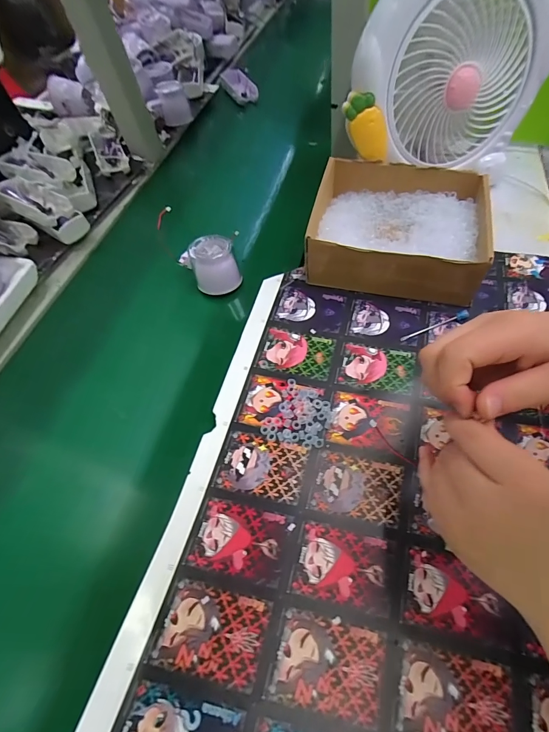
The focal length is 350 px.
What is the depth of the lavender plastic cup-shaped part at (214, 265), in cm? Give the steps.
Endpoints: (179, 263), (237, 263)
Real span ≈ 7.6 cm
Apparent span = 237 - 179 = 58 px
Distance = focal length * real span / apparent span = 350 * 7.6 / 58 = 45.9 cm
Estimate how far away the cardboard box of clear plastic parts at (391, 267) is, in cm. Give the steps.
Endpoints: (307, 224), (493, 249)
Real span ≈ 24.8 cm
Apparent span = sqrt((493 - 307)^2 + (249 - 224)^2) = 188 px
Distance = focal length * real span / apparent span = 350 * 24.8 / 188 = 46.2 cm
